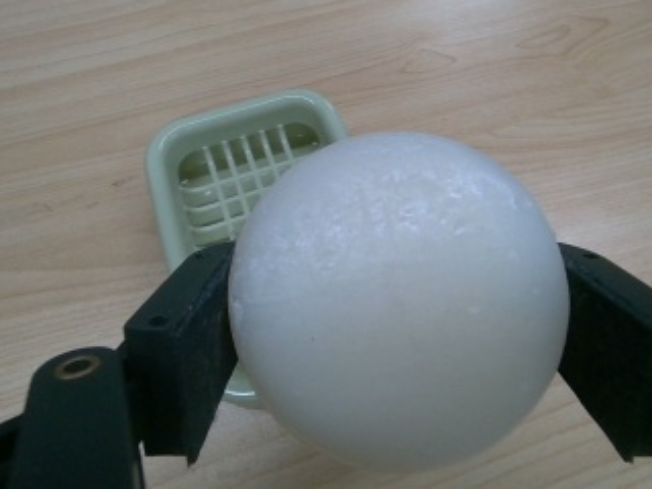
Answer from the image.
> So how far is the pale green tray @ (216,174) from the white ball @ (398,300)?
[A] 8.8 centimeters
[B] 14.8 centimeters
B
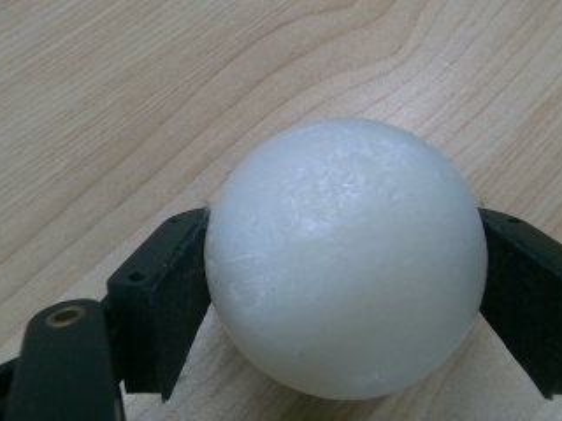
> So how far is the white ball @ (346,258) from the spot at pixel (155,213)?
[A] 13.3 centimeters
[B] 7.7 centimeters
[C] 39.6 centimeters
[D] 22.9 centimeters
B
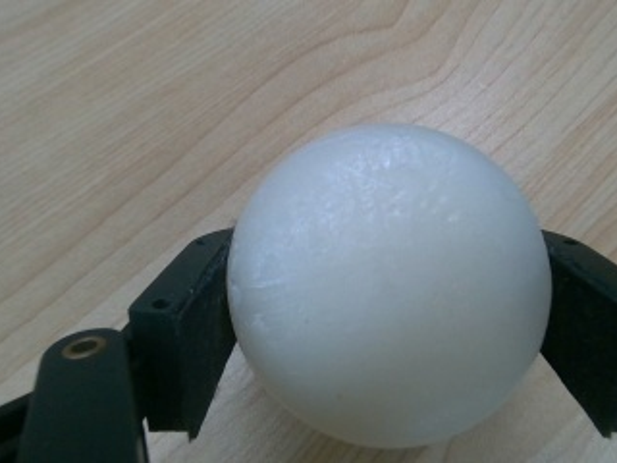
> So how far is the spot at pixel (556,276) from the white ball @ (390,284)?
[A] 3.7 centimeters
[B] 7.2 centimeters
A
